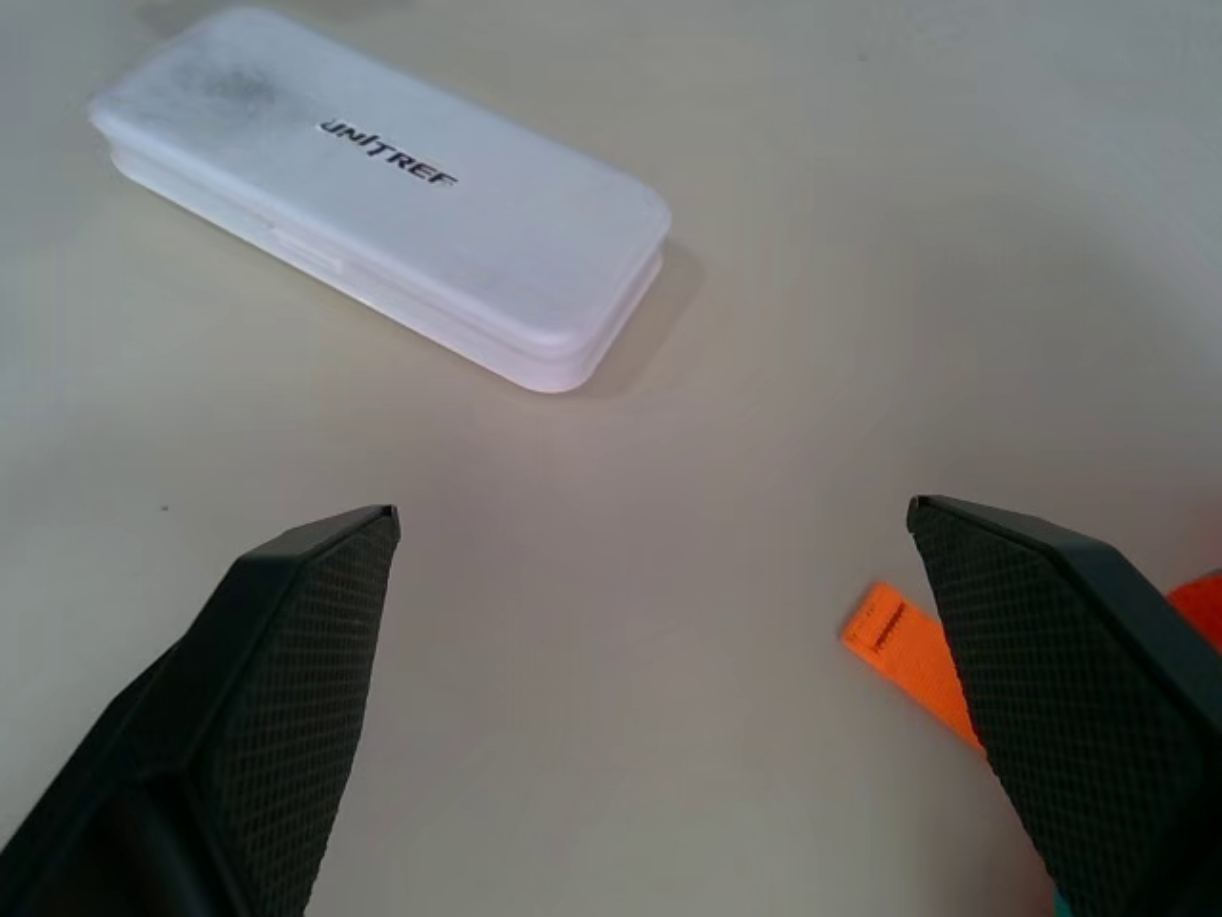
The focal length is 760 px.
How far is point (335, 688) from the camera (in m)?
0.078
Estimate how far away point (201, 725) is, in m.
0.057
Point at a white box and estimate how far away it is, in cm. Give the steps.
Pixel: (451, 199)
Edges: (141, 63), (631, 308)
Span in pixels = √((631 - 141)² + (308 - 63)²) = 548 px
Real span ≈ 17.3 cm
Distance = focal length × real span / span in pixels = 760 × 17.3 / 548 = 24.0 cm
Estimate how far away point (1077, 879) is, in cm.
6.8
